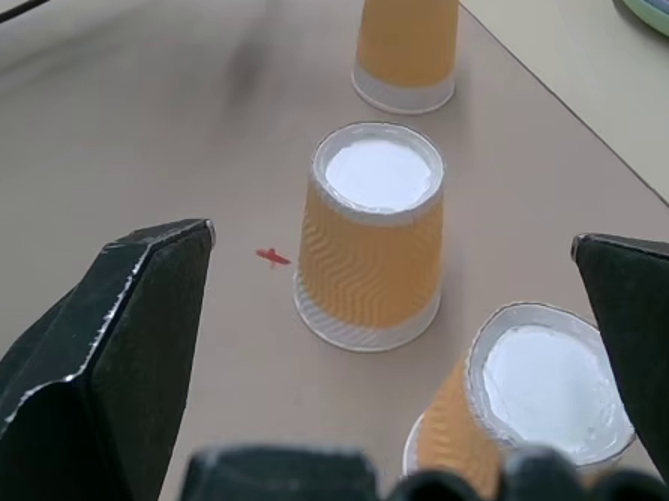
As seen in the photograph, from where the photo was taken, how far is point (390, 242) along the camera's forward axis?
0.224 meters

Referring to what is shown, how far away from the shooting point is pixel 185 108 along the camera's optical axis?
1.212ft

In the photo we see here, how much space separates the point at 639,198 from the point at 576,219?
46mm

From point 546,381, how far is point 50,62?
0.367m

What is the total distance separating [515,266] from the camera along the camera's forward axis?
0.301 metres

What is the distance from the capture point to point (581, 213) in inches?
12.82

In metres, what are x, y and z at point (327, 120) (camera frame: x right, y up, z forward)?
(-0.004, 0.083, 0.369)

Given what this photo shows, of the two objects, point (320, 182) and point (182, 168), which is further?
point (182, 168)

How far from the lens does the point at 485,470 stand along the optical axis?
0.607 ft

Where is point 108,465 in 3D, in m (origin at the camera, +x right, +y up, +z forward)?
(-0.024, -0.023, 0.065)

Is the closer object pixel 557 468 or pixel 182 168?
pixel 557 468

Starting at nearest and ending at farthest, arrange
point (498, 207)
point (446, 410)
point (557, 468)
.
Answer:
point (557, 468) < point (446, 410) < point (498, 207)

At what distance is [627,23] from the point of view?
0.450 m

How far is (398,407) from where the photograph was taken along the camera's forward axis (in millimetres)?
256

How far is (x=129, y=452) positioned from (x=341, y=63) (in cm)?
37.4

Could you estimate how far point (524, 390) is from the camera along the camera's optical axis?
175 millimetres

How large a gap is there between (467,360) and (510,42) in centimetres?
32.5

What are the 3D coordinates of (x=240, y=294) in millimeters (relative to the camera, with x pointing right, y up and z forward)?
(-45, -21, 288)

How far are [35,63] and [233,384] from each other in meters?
0.269

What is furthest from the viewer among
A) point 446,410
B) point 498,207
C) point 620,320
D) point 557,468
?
point 498,207

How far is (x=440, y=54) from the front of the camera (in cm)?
35.7

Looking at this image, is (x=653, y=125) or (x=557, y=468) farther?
(x=653, y=125)

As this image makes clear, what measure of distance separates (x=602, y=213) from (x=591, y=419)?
189 mm
